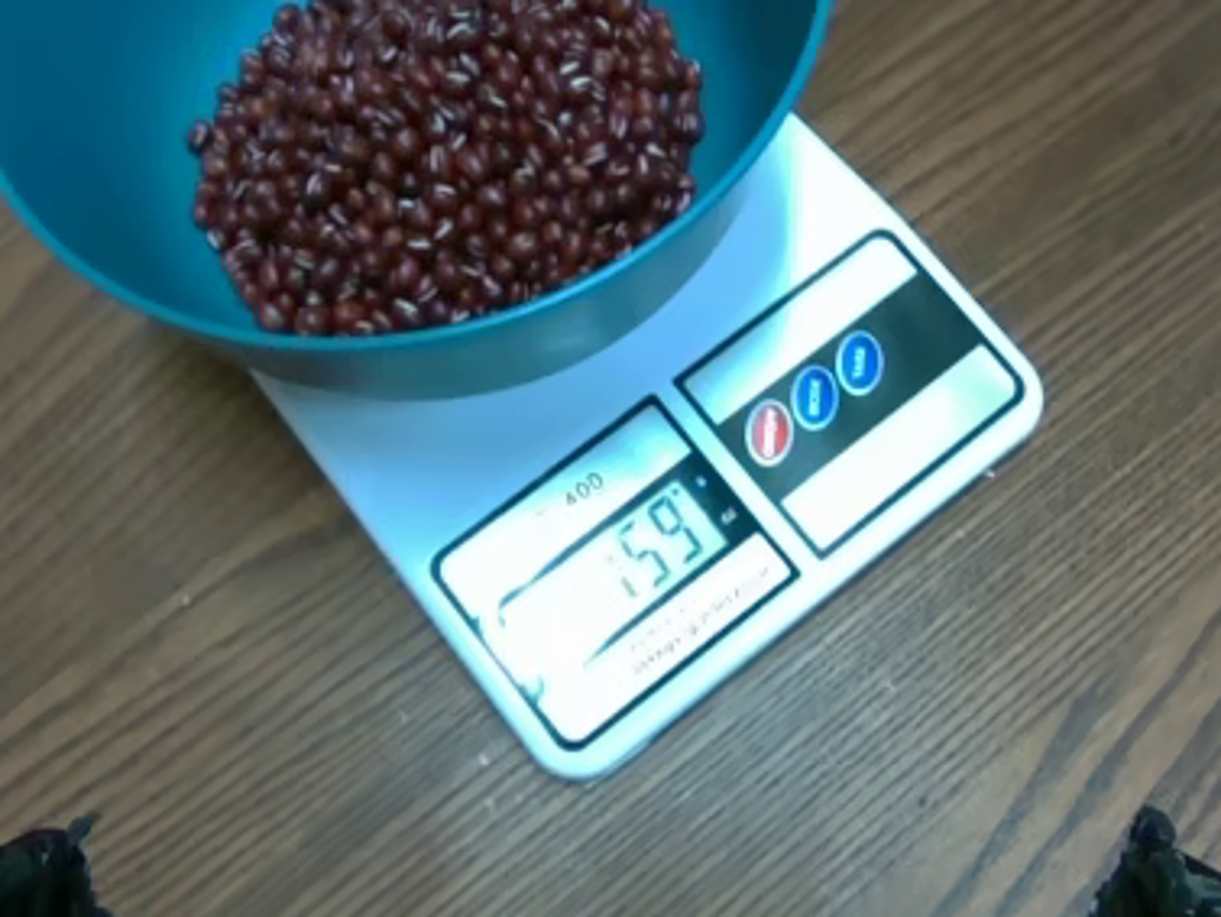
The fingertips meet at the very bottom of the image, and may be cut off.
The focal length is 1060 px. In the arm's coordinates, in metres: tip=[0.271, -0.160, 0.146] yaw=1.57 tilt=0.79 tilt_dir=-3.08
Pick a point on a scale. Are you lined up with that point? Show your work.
Scale: pixel (620, 513)
Going straight down, the gripper lands at: (651, 888)
Error right in the image ≈ -0.007 m
Error up in the image ≈ 0.083 m
Image right, in the arm's axes = (cos(yaw), sin(yaw)) = (cos(1.57), sin(1.57)) = (0.001, 1.000)
Image up, in the arm's axes = (-sin(yaw), cos(yaw)) = (-1.000, 0.001)
Move = error right · image right + error up · image up = -0.007 · (0.001, 1.000) + 0.083 · (-1.000, 0.001) = (-0.083, -0.007) m
Target = tip + move = (0.271, -0.160) + (-0.083, -0.007) = (0.188, -0.167) m
Distance to move = √((-0.083)² + (-0.007)²) = 0.083 m
Lined up (within 0.02 m)? 0.083 ≥ 0.02, so no
